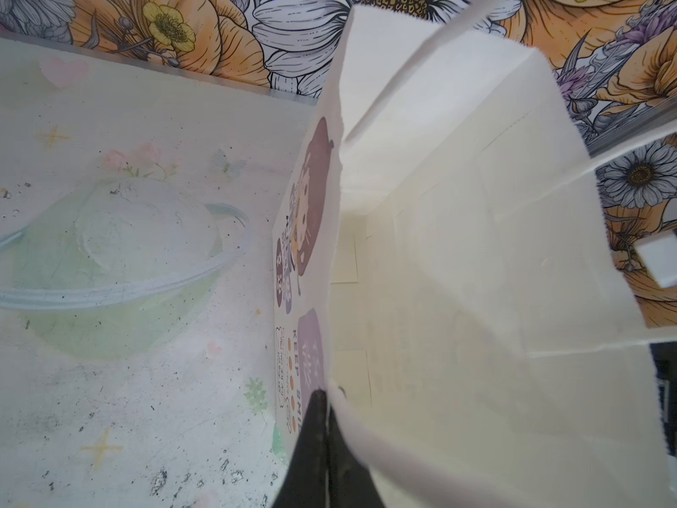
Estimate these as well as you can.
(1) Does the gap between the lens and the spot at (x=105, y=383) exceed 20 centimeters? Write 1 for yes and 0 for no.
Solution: 1
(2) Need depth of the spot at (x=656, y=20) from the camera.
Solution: 39.4 centimeters
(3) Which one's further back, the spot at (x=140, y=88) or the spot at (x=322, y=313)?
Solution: the spot at (x=140, y=88)
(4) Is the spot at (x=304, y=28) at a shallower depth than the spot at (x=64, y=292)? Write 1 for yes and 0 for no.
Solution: 0
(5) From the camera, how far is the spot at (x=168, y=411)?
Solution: 28.5 centimeters
